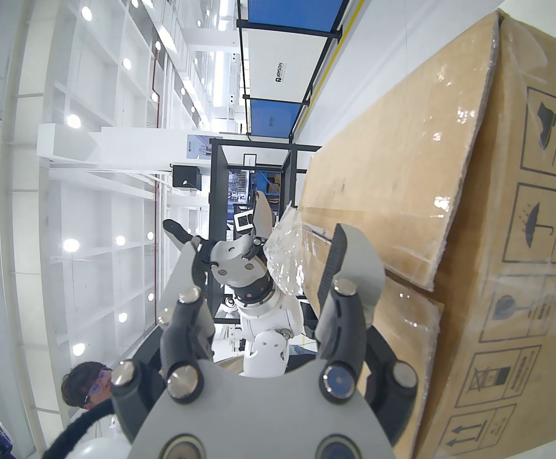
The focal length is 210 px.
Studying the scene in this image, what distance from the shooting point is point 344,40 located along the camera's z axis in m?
1.98

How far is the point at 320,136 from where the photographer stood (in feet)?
8.79

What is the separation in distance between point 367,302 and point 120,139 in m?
4.04

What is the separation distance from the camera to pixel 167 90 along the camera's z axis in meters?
4.26

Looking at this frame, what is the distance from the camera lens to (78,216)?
10.248ft

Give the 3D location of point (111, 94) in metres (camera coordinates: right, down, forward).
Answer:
(-2.678, -2.358, 3.359)

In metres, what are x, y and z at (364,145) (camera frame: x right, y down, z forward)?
(0.080, -0.075, 0.175)

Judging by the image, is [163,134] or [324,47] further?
[163,134]

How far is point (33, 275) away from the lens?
98.28 inches

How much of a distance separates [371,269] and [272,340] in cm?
29.2

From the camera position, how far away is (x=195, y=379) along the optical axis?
0.06m

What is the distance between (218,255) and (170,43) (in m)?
5.90

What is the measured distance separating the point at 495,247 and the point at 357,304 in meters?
0.06

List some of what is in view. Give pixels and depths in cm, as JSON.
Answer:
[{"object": "cardboard box", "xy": [392, 144], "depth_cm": 13.6}]

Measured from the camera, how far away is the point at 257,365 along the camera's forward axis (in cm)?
33.8

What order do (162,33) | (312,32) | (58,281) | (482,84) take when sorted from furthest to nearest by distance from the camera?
(162,33) → (58,281) → (312,32) → (482,84)

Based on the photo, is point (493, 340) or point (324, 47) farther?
point (324, 47)

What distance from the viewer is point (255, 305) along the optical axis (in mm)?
317
